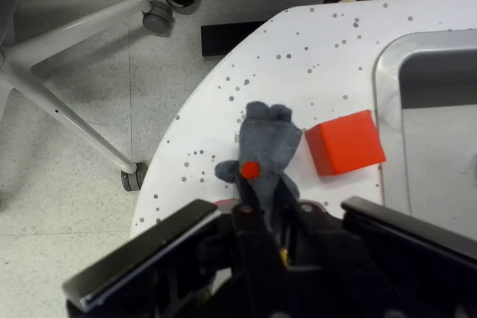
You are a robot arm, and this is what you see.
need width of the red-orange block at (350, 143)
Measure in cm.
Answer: 3.7 cm
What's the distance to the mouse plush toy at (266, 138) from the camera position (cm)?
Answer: 16.2 cm
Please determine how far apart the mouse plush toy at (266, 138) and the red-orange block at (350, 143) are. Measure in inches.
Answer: 1.8 in
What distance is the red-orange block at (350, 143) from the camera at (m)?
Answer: 0.171 m
